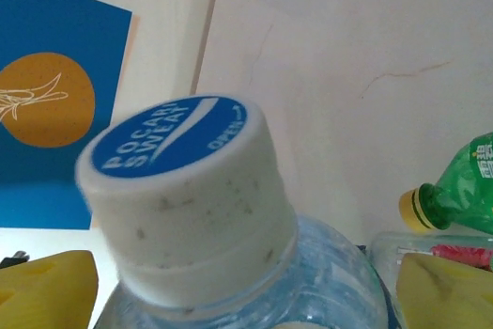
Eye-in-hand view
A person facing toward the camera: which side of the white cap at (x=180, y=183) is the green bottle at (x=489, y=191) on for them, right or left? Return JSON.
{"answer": "left"}

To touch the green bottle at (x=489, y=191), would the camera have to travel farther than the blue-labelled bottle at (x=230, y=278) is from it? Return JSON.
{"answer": "yes"}

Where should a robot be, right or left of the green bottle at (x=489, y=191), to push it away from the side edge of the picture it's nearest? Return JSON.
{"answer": "right"}

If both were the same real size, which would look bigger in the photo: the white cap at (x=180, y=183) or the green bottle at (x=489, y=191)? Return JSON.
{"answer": "the white cap"}

